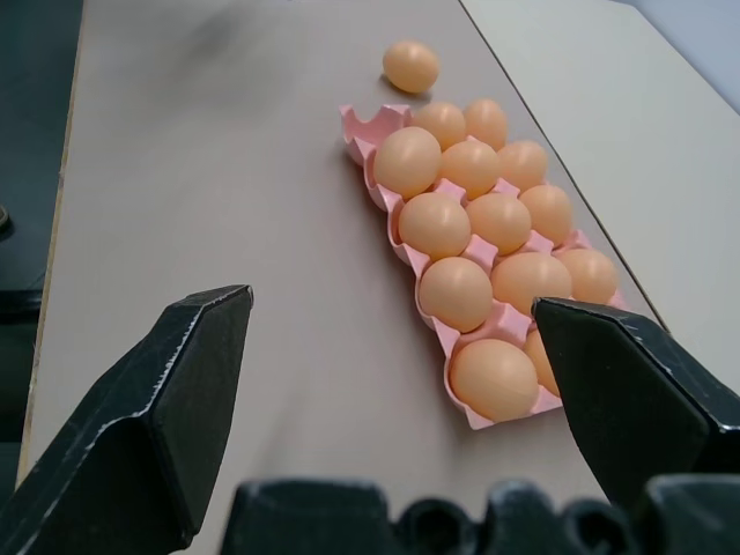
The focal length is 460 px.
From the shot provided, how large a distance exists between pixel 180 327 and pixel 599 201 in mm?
402

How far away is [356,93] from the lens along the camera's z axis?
0.378 metres

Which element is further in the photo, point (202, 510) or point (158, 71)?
point (158, 71)

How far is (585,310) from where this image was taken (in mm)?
84

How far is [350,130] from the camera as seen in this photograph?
0.319 meters

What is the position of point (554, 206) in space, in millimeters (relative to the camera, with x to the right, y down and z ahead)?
(119, -44, 286)

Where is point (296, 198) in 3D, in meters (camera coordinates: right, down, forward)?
(-0.044, -0.050, 0.290)

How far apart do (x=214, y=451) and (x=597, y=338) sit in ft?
0.224

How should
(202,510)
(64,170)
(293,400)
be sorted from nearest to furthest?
(202,510), (293,400), (64,170)

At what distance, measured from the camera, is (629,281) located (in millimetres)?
345

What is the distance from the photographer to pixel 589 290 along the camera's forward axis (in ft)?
0.872

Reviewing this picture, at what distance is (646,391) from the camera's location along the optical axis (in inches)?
2.64

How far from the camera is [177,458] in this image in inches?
2.42

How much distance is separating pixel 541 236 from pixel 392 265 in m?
0.096

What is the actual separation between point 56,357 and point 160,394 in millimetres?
174

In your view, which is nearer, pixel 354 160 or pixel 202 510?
pixel 202 510

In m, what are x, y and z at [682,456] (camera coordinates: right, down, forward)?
(0.043, 0.024, 0.061)

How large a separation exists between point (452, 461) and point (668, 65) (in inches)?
27.95

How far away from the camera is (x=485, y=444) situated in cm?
23.3

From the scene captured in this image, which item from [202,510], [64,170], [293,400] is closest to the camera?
[202,510]

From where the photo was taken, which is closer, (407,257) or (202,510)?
(202,510)

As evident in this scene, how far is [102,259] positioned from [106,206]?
0.119 ft

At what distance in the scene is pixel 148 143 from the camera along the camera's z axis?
0.281 m
